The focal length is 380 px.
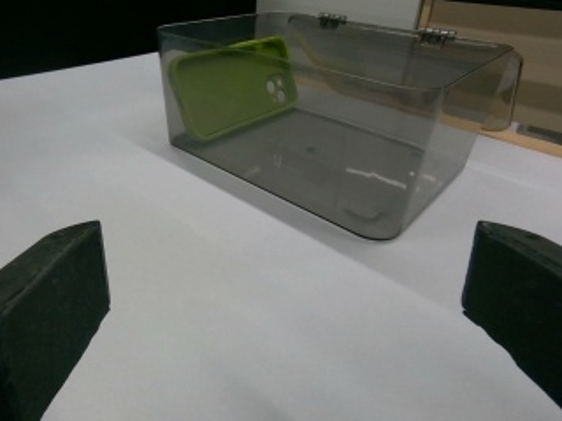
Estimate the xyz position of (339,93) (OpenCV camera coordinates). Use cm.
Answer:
(3.2, -6.5, 21.7)

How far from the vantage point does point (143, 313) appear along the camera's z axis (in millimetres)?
188

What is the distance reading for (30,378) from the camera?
2.35 inches

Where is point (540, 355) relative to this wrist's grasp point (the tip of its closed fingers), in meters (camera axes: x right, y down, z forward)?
(0.052, 0.020, -0.033)

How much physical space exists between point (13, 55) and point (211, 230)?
3.463 ft

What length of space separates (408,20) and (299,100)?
4.413 feet

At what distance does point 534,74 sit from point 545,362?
1445 millimetres

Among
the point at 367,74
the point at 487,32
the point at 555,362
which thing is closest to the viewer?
the point at 555,362

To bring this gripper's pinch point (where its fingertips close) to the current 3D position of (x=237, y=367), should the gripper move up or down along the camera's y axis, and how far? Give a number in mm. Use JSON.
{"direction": "down", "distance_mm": 62}

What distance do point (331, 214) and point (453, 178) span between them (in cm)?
12.7

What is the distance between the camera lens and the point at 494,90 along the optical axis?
0.291 metres

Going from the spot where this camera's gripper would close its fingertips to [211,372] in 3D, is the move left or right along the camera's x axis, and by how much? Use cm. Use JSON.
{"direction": "left", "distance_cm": 3.0}

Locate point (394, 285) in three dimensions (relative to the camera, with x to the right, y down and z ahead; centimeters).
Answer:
(6.3, 4.2, 22.0)

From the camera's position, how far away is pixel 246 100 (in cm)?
26.2

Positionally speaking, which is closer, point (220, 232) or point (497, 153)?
point (220, 232)

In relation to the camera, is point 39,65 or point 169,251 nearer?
point 169,251

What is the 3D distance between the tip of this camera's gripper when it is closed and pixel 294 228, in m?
0.143

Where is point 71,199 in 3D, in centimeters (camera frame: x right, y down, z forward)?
(-15.3, -0.8, 26.5)

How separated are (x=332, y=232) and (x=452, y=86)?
4.29 inches

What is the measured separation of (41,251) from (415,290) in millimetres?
195

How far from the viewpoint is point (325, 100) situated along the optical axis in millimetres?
224

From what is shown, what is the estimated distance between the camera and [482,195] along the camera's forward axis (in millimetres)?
309

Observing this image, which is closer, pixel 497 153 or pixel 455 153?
pixel 455 153

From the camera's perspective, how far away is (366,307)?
0.671 ft

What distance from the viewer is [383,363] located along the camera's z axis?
0.583ft

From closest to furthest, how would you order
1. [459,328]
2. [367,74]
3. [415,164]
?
1. [459,328]
2. [415,164]
3. [367,74]

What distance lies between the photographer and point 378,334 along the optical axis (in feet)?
0.627
